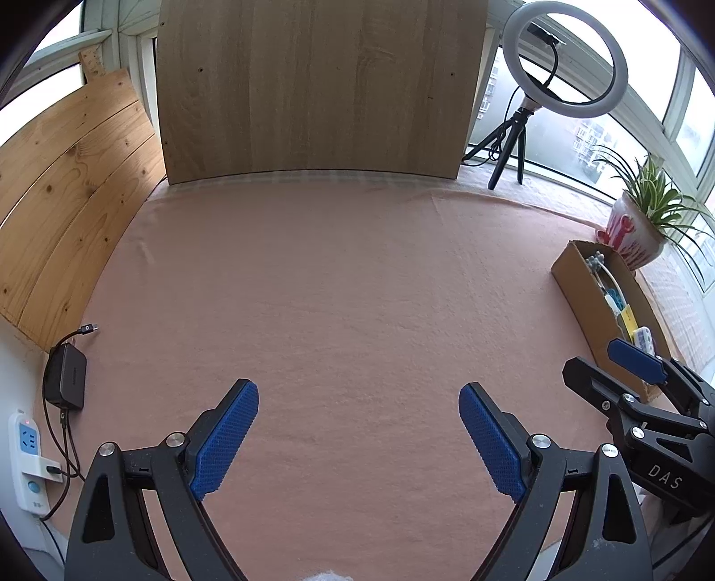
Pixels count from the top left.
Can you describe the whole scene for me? A mostly empty work surface with a pinkish covering sits beside large windows, with wooden boards along the back and left. Black gripper fingers with blue pads reach in from the bottom and right. Around the edges are a potted plant, a box of odds and ends, a light on a stand, and a power strip with a black adapter.
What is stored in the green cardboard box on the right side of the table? The cardboard box is brown, not green, and it holds cables and other small items.
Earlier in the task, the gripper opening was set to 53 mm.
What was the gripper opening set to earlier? The gripper opening was set to 53 mm.
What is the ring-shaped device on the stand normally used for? It is a ring light, normally used to give even lighting for photos or video.
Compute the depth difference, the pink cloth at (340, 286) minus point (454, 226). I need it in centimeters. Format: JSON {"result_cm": -8.5}
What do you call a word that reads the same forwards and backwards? A word that reads the same in both directions is called a palindrome.
